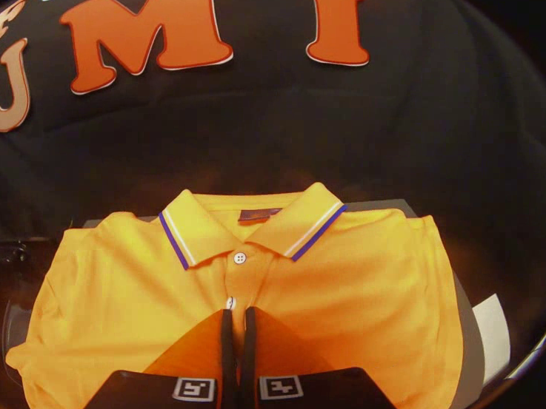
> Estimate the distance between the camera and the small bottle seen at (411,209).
I can't spot any small bottle.
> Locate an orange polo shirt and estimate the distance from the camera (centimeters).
(351,297), 14.3 cm
